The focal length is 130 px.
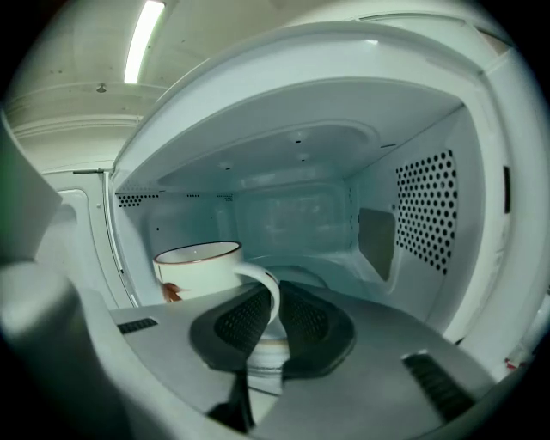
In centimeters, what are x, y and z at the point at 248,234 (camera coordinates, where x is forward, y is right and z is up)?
(34.0, -6.9, -4.2)

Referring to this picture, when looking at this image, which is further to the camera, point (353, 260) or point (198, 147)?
point (353, 260)

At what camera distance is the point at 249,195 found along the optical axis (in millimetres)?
321

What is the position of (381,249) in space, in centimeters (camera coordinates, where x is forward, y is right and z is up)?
(11.7, 11.6, -3.4)

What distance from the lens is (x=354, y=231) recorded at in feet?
0.717

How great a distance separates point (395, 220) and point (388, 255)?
0.119 feet

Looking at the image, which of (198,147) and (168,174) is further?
(168,174)

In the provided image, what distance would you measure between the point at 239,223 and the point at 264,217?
7.4 centimetres

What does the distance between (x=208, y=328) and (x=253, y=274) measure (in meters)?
0.055

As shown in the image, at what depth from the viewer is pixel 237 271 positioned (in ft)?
0.323

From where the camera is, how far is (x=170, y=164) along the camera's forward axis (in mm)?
78

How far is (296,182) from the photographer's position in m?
0.266

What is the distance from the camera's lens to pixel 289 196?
0.294 meters

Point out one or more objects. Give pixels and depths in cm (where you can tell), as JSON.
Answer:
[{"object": "cup", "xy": [198, 271], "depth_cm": 8.4}, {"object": "glass plate", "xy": [318, 268]}]

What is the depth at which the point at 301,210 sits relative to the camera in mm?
290

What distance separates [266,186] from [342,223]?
185mm

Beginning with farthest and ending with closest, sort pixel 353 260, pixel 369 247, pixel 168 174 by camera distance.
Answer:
pixel 353 260
pixel 369 247
pixel 168 174

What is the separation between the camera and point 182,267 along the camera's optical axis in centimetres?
8.2
